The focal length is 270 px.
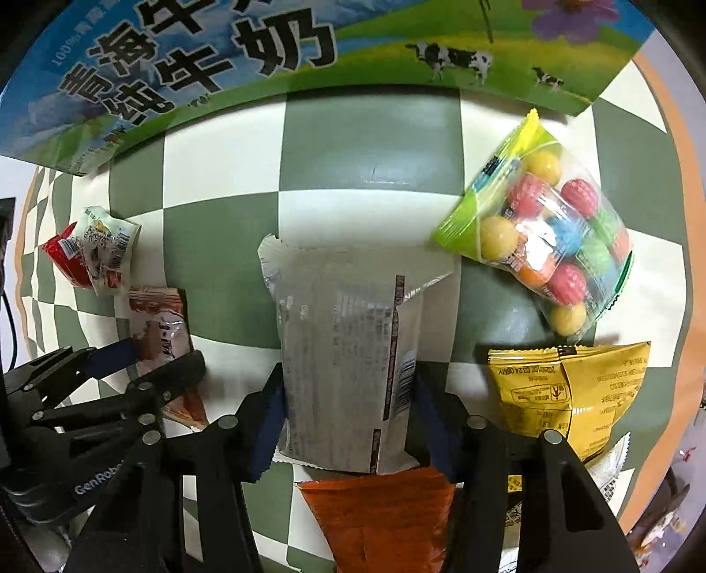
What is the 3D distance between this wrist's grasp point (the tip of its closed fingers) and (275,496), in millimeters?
105

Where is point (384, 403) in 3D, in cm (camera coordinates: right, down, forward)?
(1.3, 4.0, 9.9)

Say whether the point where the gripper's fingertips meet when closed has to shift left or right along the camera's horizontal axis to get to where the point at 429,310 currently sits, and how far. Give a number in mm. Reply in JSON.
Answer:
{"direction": "right", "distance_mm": 30}

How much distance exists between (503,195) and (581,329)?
0.064m

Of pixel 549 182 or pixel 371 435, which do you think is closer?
pixel 549 182

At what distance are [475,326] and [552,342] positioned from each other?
0.039m

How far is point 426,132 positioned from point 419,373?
97mm

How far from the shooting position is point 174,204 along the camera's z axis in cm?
11.8

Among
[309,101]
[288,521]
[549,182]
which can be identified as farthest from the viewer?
[288,521]

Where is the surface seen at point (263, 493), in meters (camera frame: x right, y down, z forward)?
(-0.058, 0.128, 0.139)

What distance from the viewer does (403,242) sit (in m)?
0.100

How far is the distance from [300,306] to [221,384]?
2.84 inches

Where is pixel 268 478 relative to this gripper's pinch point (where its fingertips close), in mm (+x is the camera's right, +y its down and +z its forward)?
(-52, 74, 7)

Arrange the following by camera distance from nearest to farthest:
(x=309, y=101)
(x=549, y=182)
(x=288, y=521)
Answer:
(x=549, y=182), (x=309, y=101), (x=288, y=521)

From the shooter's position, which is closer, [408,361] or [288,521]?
[408,361]

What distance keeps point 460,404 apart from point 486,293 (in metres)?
0.044

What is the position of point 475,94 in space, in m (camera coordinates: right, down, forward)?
(0.055, -0.091, 0.086)

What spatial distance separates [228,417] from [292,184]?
3.59 inches

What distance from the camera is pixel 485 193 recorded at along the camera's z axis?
8.5 cm

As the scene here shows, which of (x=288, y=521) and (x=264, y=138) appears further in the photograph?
(x=288, y=521)

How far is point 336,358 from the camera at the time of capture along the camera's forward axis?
0.316ft

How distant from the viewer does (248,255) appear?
113 millimetres

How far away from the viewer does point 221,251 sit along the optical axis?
0.380 ft

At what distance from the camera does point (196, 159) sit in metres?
0.112

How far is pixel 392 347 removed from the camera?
3.72 inches

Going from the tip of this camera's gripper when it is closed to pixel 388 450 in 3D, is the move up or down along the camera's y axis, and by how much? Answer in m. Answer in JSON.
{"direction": "down", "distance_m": 0.029}

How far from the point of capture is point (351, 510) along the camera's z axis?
0.362 ft
